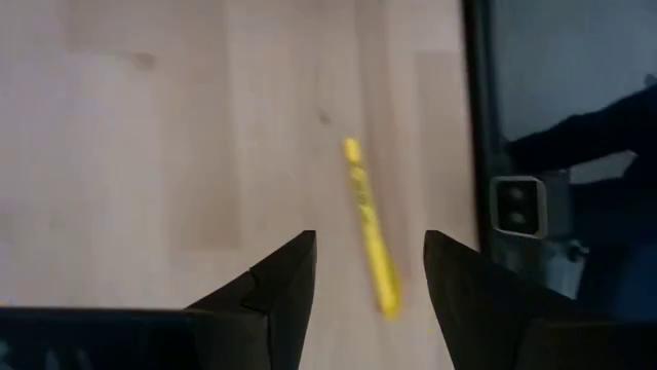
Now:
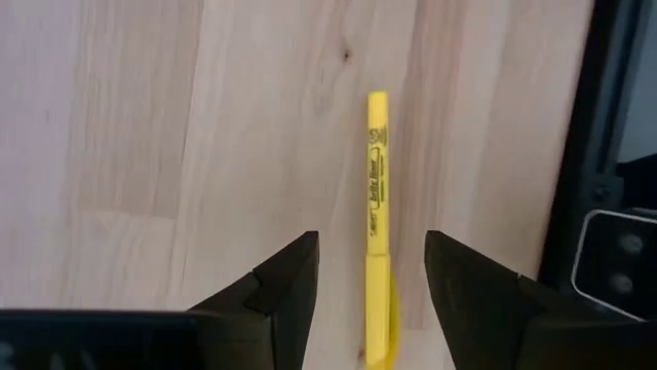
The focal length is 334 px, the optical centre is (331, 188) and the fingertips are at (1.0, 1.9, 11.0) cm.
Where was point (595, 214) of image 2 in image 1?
[497, 181]
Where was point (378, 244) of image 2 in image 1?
[371, 229]
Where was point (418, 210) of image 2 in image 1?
[391, 204]
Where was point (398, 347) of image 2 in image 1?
[401, 294]
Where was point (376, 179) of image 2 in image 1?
[362, 191]
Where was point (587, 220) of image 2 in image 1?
[493, 185]
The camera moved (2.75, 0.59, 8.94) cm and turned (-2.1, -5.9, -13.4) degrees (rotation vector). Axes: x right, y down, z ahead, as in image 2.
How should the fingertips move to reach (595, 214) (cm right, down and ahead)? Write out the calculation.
In image 1: (497, 181)
Lens distortion: small
With the camera's turn undone = (497, 181) rotated by (2.1, 5.9, 13.4) degrees = (540, 213)
Shift in x = 540 - 595 = -55 px
Pixels from centre = 540 - 331 = 209 px
Depth = (focal length * move right - pixels from centre * move ahead) / shift = (334 * 2.75 - 209 * 8.94) / (-55) = (918.5 - 1868.46) / (-55) = -949.96 / (-55) = 17.3 cm
Right of the camera ~ 13.9 cm
Down from the camera ~ 1.3 cm
From the fingertips = (right, down, depth) - fingertips = (13.9, 1.3, 17.3) - (1.0, 1.9, 11.0) = (12.9, -0.6, 6.3) cm
Between the fingers? no
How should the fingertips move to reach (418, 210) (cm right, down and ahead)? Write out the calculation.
In image 1: (391, 204)
Lens distortion: small
With the camera's turn undone = (391, 204) rotated by (2.1, 5.9, 13.4) degrees = (423, 210)
Shift in x = 423 - 418 = 5 px, too small to triangulate
Depth ~ 17.2 cm
Right of the camera = (x - centre x) * depth / focal length = (418 - 331) * 17.2 / 334 = 4.5 cm
Down from the camera = (y - centre y) * depth / focal length = (210 - 188) * 17.2 / 334 = 1.1 cm
From the fingertips = (right, down, depth) - fingertips = (4.5, 1.1, 17.2) - (1.0, 1.9, 11.0) = (3.5, -0.8, 6.2) cm
Between the fingers? no
